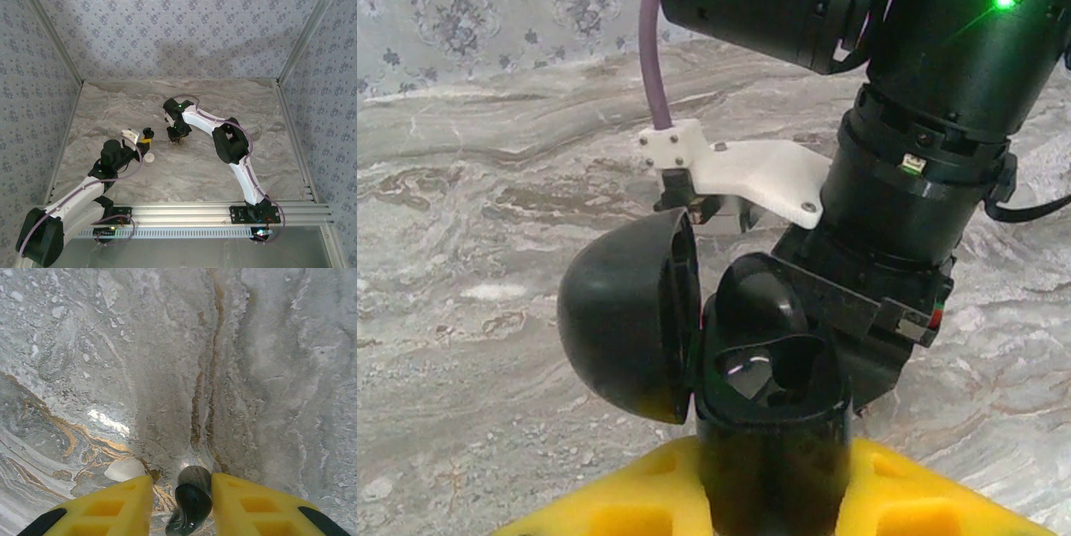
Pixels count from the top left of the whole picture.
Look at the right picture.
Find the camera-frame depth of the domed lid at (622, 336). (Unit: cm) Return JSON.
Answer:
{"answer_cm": 6.7}
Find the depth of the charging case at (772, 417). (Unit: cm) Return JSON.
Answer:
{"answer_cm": 6.6}
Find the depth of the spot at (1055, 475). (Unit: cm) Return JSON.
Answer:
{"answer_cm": 26.1}
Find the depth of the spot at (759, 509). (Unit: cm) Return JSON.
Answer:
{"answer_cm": 6.9}
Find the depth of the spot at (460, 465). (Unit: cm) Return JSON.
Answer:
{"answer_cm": 25.6}
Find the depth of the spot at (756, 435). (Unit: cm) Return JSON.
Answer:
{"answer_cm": 6.5}
